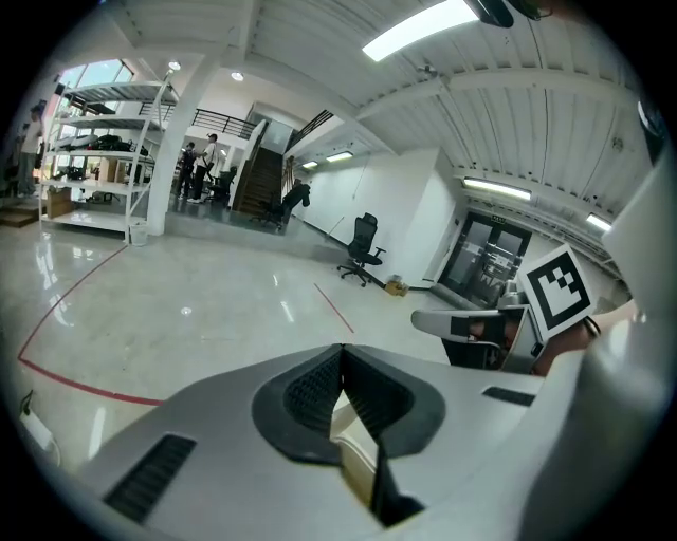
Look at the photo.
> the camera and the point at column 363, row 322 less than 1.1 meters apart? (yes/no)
No.
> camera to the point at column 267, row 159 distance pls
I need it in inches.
Approximately 199.7 inches.
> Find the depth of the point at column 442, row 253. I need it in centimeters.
Approximately 369.0 centimeters.
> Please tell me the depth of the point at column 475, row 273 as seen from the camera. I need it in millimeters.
Approximately 3482 millimeters.
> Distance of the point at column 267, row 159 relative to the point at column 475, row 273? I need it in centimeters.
Approximately 784.4 centimeters.
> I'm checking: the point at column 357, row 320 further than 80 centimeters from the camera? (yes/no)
Yes.
